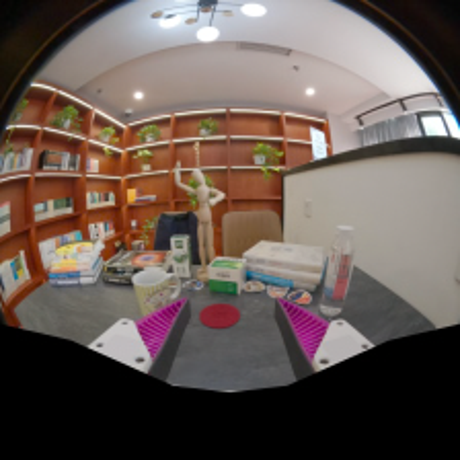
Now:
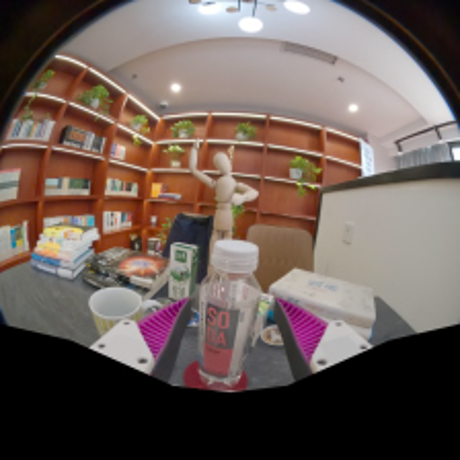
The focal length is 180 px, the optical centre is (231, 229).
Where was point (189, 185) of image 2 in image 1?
[162, 186]
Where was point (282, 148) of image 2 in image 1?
[244, 138]
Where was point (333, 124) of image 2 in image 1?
[292, 108]
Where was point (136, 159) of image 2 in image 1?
[109, 169]
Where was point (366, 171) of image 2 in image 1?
[318, 154]
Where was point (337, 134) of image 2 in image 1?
[296, 117]
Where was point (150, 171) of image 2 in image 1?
[124, 178]
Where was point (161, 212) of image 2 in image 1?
[139, 215]
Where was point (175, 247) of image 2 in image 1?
[174, 238]
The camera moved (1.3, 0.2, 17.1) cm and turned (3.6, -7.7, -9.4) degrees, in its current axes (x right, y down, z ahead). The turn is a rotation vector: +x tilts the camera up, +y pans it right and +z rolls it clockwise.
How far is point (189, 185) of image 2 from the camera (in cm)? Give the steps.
In image 1: (162, 186)
Lens distortion: too large to triangulate
Estimated depth ~ 240.8 cm
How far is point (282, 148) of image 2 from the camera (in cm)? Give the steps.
In image 1: (244, 138)
Lens distortion: too large to triangulate
Estimated depth ~ 210.7 cm
